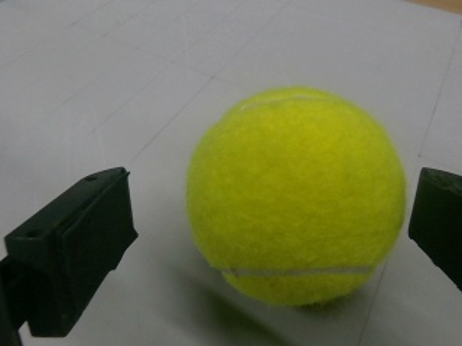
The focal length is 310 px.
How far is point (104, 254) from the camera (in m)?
0.078
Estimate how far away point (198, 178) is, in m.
0.086
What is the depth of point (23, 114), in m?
0.168
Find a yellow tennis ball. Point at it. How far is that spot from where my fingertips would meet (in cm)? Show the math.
Where the fingertips would meet: at (269, 197), depth ≈ 11.2 cm
Yellow tennis ball: at (295, 193), depth ≈ 7.1 cm
Forward = object depth - fingertip depth = 7.1 - 11.2 = -4.1 cm
Right of the fingertips ≈ 0.3 cm
Down from the fingertips ≈ -0.4 cm
Distance = √(forward² + right² + down²) = √((-4.1)² + 0.3² + (-0.4)²) = 4.1 cm
